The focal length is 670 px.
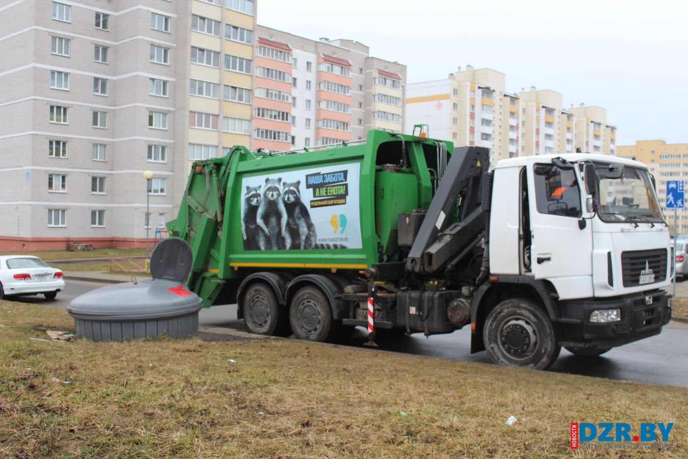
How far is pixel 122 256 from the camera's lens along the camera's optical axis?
43000mm

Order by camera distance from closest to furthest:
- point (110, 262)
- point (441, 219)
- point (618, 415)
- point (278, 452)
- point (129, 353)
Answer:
1. point (278, 452)
2. point (618, 415)
3. point (129, 353)
4. point (441, 219)
5. point (110, 262)

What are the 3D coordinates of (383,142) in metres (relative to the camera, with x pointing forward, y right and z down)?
(9.94, 0.59, -1.29)

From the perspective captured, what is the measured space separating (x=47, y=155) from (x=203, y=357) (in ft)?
155

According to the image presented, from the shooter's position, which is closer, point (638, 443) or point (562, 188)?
point (638, 443)

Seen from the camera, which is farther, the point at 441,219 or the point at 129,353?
the point at 441,219

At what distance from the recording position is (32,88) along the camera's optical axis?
160 feet

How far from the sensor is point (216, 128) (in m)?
56.4

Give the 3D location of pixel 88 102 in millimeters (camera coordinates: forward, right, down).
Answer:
(52125, -19981, -9962)

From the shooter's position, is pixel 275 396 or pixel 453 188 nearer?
pixel 275 396

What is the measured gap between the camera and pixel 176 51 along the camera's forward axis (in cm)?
5459

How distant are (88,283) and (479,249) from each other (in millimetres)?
19892

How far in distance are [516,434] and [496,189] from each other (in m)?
4.49

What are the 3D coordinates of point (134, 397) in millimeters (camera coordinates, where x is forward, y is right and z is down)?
(5234, -1647, 1321)

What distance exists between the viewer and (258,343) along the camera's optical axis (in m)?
9.71

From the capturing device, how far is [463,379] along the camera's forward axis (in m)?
6.86

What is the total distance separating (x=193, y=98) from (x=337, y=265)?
47548 millimetres

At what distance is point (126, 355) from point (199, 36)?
51.6 meters

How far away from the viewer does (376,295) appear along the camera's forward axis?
9789mm

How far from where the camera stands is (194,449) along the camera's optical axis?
4098mm

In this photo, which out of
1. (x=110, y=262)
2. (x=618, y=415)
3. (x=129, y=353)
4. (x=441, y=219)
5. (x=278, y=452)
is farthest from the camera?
(x=110, y=262)

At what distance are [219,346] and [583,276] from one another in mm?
4711

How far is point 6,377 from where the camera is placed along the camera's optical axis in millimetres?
5668
